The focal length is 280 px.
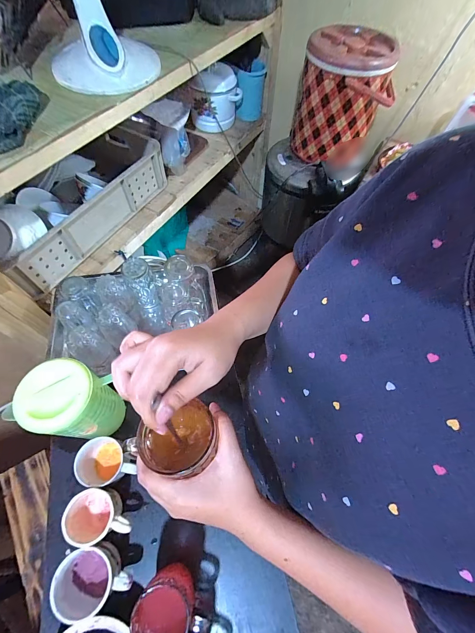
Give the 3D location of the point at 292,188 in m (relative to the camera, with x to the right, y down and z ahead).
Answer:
(0.203, -0.471, 1.035)

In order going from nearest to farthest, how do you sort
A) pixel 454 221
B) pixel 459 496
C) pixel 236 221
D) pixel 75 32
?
pixel 459 496, pixel 454 221, pixel 75 32, pixel 236 221

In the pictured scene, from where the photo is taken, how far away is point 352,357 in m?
0.229

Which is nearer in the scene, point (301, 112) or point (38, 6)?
point (38, 6)

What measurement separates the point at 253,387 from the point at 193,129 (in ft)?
3.617

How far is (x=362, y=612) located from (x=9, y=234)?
890mm

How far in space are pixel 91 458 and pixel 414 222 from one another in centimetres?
63.7

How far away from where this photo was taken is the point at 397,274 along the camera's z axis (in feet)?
0.699

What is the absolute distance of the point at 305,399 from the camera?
0.265m

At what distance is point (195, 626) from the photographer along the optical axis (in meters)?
0.378

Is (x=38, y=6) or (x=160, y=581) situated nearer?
(x=160, y=581)

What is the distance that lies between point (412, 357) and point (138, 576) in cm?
56.7

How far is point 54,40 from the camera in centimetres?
71.5

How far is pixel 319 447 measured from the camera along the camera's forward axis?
9.80 inches

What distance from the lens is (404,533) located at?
0.609ft

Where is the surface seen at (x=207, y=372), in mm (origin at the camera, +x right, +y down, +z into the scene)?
(-28, 52, 259)

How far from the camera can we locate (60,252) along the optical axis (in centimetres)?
73.9

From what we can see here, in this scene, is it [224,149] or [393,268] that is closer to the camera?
[393,268]

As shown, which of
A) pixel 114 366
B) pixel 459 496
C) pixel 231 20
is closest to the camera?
pixel 459 496

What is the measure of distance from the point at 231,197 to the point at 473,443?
1.704 meters

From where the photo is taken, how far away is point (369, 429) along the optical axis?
8.37 inches

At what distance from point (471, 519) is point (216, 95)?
4.231 ft

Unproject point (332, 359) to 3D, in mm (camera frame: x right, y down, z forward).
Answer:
(82, 37, 243)
